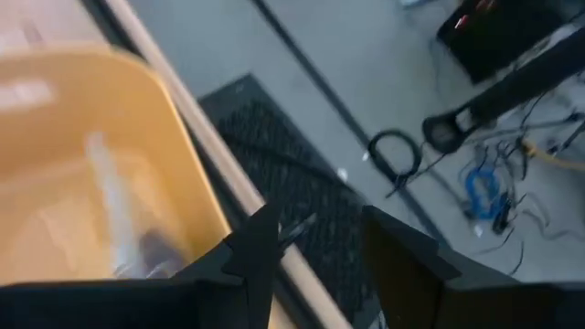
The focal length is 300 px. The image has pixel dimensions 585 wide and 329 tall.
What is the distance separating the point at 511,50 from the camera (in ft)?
5.752

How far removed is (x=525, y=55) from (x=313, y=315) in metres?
2.169

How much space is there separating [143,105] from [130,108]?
17 millimetres

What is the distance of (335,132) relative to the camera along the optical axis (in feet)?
4.775

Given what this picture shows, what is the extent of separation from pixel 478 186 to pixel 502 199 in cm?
17.3

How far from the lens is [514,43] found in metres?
1.730

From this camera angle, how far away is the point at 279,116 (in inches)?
26.49

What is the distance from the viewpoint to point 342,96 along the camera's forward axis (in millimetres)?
1556

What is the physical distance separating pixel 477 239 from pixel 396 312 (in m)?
1.727

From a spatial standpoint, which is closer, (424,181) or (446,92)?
(424,181)

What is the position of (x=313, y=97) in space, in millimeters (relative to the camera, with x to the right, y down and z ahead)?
(97, -344, 1491)

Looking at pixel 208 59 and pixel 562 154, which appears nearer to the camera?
pixel 208 59

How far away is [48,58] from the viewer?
7.10 inches

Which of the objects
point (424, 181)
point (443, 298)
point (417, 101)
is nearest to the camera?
point (443, 298)

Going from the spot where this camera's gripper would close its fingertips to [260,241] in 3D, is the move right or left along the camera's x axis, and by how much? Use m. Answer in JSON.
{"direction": "left", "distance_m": 0.019}

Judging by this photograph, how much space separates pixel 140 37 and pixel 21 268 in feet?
0.807

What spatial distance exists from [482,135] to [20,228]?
209.0cm

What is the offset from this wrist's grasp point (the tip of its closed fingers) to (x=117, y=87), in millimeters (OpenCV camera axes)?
(-135, -74, 98)

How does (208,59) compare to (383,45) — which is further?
(383,45)

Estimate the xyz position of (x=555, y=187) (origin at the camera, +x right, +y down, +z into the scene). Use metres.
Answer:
(1.672, 0.142, 1.869)

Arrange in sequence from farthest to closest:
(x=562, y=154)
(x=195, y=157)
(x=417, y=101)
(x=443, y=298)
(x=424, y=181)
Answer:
(x=562, y=154), (x=417, y=101), (x=424, y=181), (x=195, y=157), (x=443, y=298)

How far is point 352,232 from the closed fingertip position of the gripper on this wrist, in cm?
54.7

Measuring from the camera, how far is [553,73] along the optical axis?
1125 mm

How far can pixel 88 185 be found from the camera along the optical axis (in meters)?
0.265

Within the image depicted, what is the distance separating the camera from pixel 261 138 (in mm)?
638

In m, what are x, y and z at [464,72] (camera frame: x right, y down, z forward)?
(1.170, -0.636, 2.005)

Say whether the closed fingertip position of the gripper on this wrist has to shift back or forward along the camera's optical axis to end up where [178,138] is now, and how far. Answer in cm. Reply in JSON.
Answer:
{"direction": "forward", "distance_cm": 8.6}
